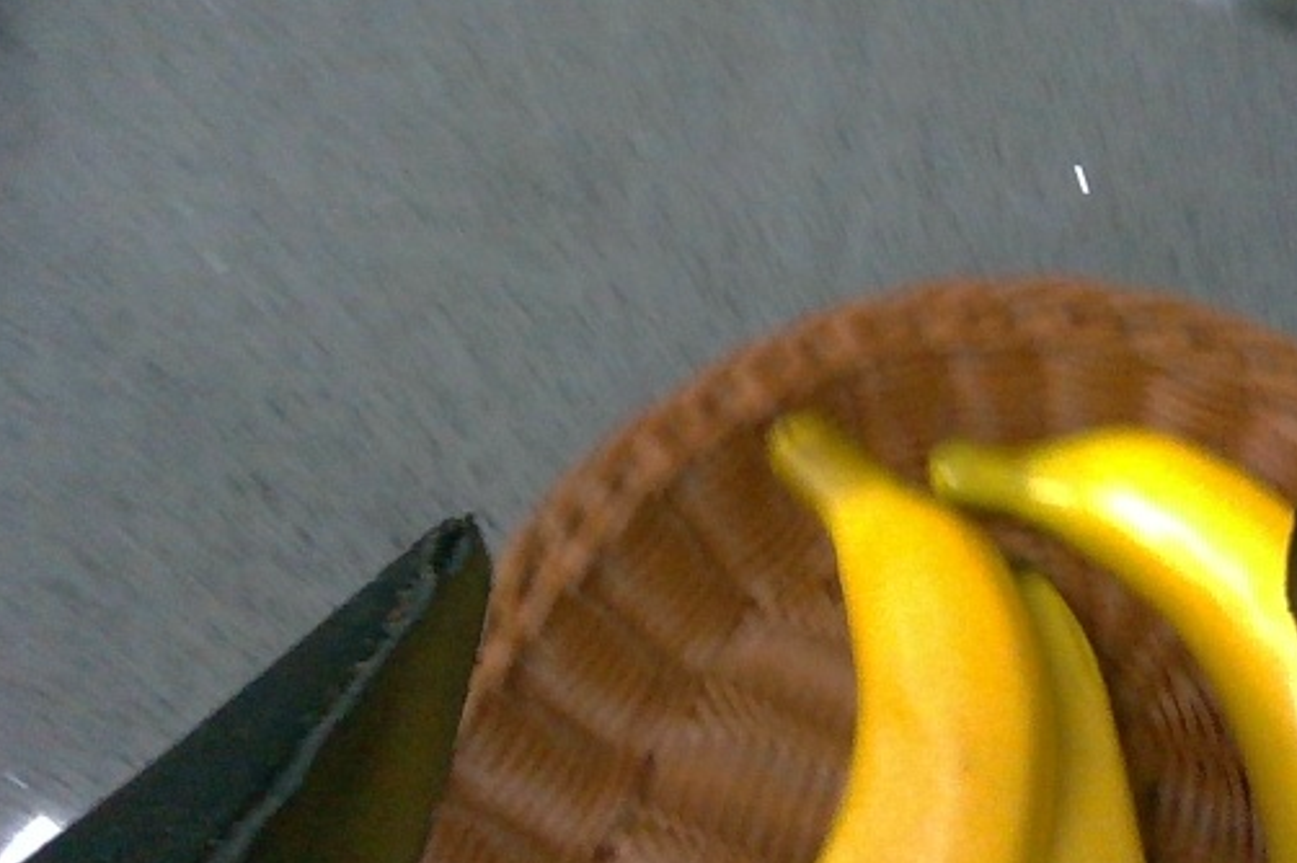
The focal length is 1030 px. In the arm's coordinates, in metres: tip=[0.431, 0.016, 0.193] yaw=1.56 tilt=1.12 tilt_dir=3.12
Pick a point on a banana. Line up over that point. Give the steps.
Banana: at (1143, 502)
Going straight down, the gripper lands at: (787, 798)
Error right in the image ≈ 0.078 m
Error up in the image ≈ 0.056 m
Image right, in the arm's axes = (cos(yaw), sin(yaw)) = (cos(1.56), sin(1.56)) = (0.011, 1.000)
Image up, in the arm's axes = (-sin(yaw), cos(yaw)) = (-1.000, 0.011)
Move = error right × image right + error up × image up = 0.078 × (0.011, 1.000) + 0.056 × (-1.000, 0.011) = (-0.055, 0.079) m
Goal = tip + move = (0.431, 0.016) + (-0.055, 0.079) = (0.376, 0.095) m
Distance to move = √((-0.055)² + 0.079²) = 0.096 m
Lined up to begin with (within 0.02 m)? 0.096 ≥ 0.02, so no
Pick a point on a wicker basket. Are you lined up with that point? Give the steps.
Wicker basket: at (649, 766)
Going straight down, the gripper lands at: (787, 798)
Error right in the image ≈ -0.031 m
Error up in the image ≈ 0.006 m
Image right, in the arm's axes = (cos(yaw), sin(yaw)) = (cos(1.56), sin(1.56)) = (0.011, 1.000)
Image up, in the arm's axes = (-sin(yaw), cos(yaw)) = (-1.000, 0.011)
Move = error right × image right + error up × image up = -0.031 × (0.011, 1.000) + 0.006 × (-1.000, 0.011) = (-0.006, -0.031) m
Goal = tip + move = (0.431, 0.016) + (-0.006, -0.031) = (0.425, -0.015) m
Distance to move = √((-0.006)² + (-0.031)²) = 0.032 m
Lined up (within 0.02 m)? 0.032 ≥ 0.02, so no
